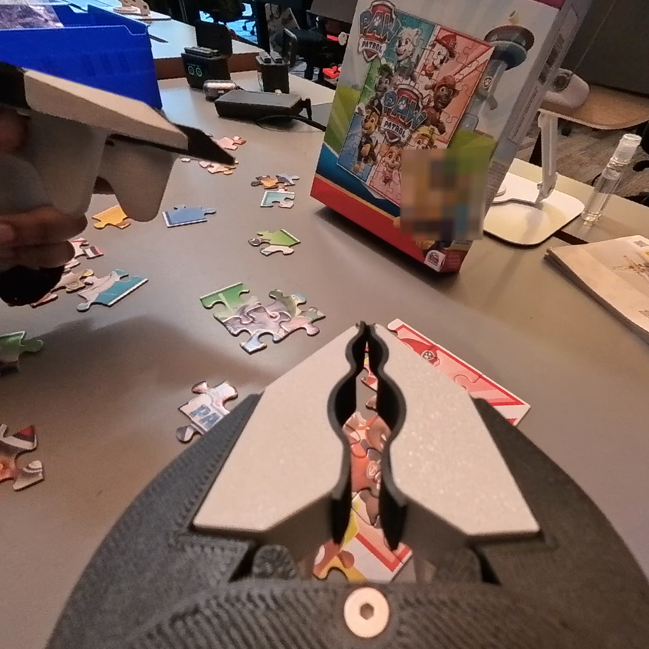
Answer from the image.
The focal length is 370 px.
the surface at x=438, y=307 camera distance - 30 centimetres
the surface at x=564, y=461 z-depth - 20 centimetres
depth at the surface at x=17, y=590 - 17 centimetres
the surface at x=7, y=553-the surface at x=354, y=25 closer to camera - the surface at x=7, y=553
